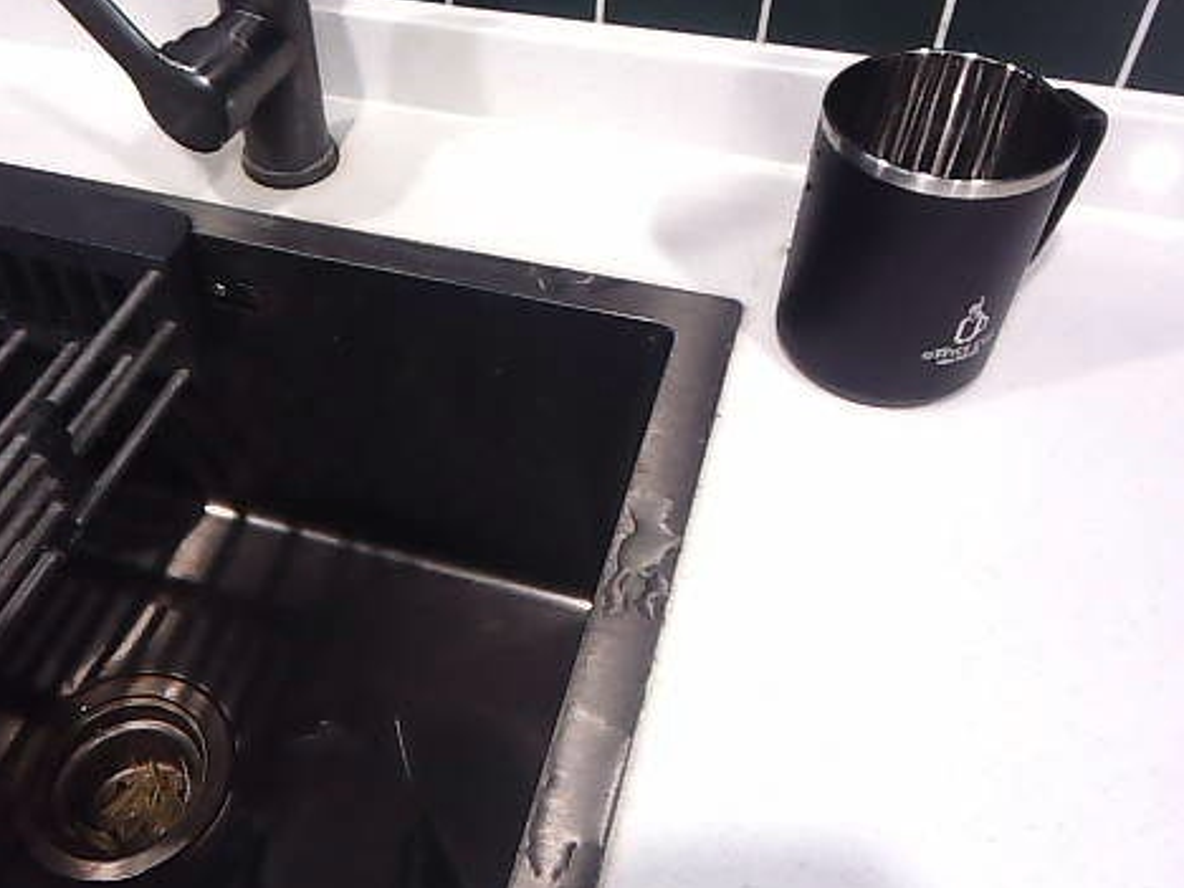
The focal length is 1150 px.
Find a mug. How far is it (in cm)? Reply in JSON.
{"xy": [937, 208], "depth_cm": 37.8}
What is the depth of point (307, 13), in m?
0.53
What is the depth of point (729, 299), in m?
0.49
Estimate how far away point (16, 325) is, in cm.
60.5
